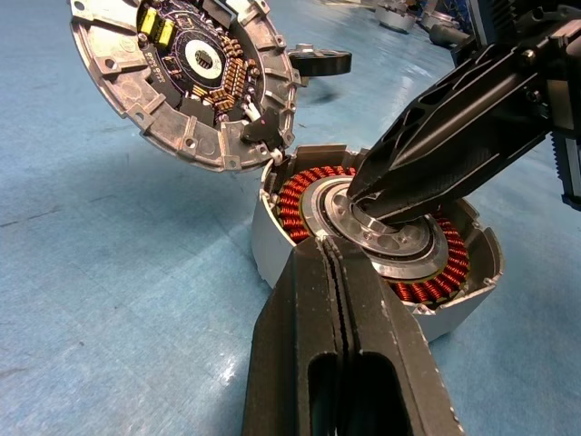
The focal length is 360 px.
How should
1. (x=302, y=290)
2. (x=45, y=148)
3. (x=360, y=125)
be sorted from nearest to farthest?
(x=302, y=290)
(x=45, y=148)
(x=360, y=125)

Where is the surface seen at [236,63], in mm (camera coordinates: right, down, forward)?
(-21, -61, 137)

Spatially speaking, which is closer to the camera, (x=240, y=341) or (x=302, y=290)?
(x=302, y=290)

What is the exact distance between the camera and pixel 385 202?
128 millimetres

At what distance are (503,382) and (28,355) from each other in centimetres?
15.0

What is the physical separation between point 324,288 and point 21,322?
84mm

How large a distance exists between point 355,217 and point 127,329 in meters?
0.081

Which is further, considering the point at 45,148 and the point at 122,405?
the point at 45,148

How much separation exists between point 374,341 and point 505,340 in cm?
11.5

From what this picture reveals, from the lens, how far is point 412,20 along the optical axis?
2.167ft

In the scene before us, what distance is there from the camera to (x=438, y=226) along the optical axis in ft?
0.450

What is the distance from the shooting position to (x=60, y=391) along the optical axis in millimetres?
87

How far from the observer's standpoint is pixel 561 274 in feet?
0.635

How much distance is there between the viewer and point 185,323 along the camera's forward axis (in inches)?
4.32

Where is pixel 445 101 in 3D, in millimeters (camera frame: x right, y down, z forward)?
(48, -38, 112)

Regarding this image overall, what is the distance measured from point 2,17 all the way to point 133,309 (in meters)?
0.231

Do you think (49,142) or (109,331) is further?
(49,142)

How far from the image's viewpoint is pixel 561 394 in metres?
0.131

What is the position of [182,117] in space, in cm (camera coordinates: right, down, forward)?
(-3.4, -3.3, 11.1)

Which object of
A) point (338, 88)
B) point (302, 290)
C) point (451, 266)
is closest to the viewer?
point (302, 290)

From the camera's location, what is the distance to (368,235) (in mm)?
124

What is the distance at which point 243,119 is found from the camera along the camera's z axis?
0.435 feet

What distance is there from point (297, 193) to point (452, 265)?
61 mm
